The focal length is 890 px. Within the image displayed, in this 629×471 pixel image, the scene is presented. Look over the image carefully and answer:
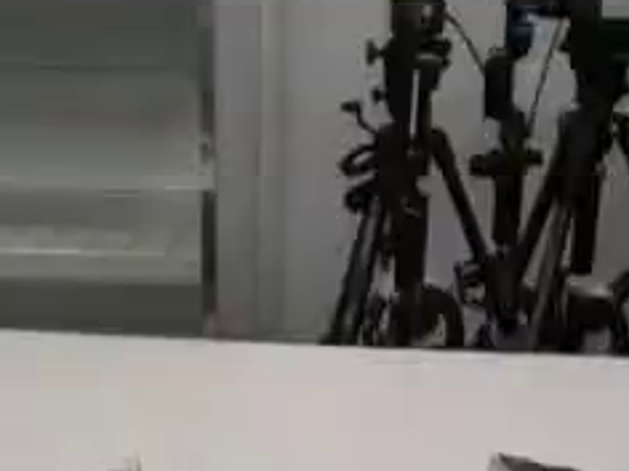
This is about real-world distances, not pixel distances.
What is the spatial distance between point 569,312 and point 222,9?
0.664 metres

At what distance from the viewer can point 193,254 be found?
3.674 ft

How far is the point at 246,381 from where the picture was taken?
1.939ft

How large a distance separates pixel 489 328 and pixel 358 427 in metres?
0.780

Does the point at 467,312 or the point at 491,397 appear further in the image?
the point at 467,312

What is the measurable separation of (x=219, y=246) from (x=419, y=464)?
0.589m

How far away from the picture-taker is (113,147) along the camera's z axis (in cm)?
148.4

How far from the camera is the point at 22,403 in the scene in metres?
0.553

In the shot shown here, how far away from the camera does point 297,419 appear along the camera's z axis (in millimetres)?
538

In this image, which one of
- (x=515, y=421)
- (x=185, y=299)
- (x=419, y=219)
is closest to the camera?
(x=515, y=421)

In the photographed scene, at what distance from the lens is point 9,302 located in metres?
1.524

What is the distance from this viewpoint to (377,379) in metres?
0.600

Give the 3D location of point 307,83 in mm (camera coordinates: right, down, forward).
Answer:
(-13, -265, 1586)

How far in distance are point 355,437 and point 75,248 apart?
72.7 cm

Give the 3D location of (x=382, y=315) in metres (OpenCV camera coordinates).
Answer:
(0.092, 0.111, 1.206)

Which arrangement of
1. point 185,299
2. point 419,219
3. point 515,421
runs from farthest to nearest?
point 185,299 → point 419,219 → point 515,421

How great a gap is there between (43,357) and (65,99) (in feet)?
3.036

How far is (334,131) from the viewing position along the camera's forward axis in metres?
1.606

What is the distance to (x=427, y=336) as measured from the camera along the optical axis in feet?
4.036

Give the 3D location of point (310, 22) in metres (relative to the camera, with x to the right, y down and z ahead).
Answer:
(-0.008, -0.370, 1.577)

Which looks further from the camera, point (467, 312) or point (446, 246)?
point (446, 246)

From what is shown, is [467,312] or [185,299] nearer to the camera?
[467,312]

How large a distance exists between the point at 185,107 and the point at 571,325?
27.66 inches
